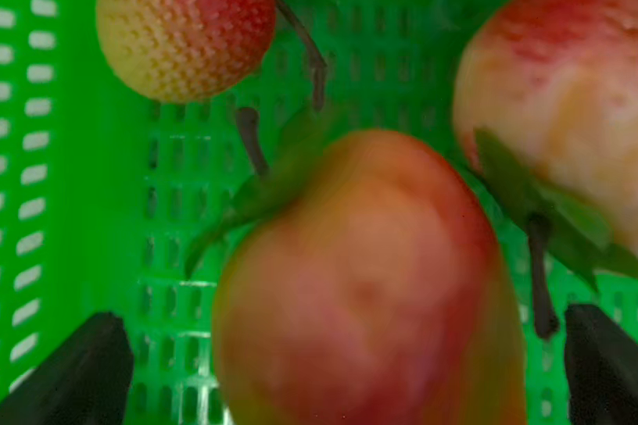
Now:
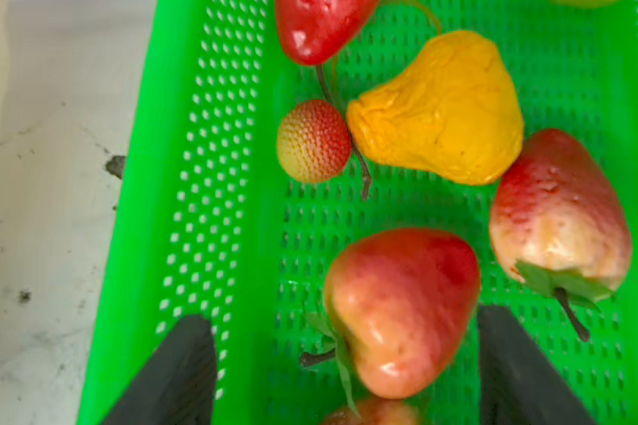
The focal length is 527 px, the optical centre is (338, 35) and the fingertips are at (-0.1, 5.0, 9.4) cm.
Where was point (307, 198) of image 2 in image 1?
[192, 120]
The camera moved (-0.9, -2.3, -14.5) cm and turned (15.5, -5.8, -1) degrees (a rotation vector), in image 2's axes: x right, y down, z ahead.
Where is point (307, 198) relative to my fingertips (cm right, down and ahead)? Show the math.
Same point in image 1: (192, 120)
Lens distortion: small, but non-square pixels can throw off triangulation
Estimated depth ≈ 27.9 cm
Right of the camera ≈ -1.7 cm
Down from the camera ≈ 8.1 cm
From the fingertips = (right, down, depth) − fingertips = (-1.7, 8.1, 27.9) − (-0.1, 5.0, 9.4) = (-1.6, 3.1, 18.5) cm
If I closed now, would that point be between the fingertips? no
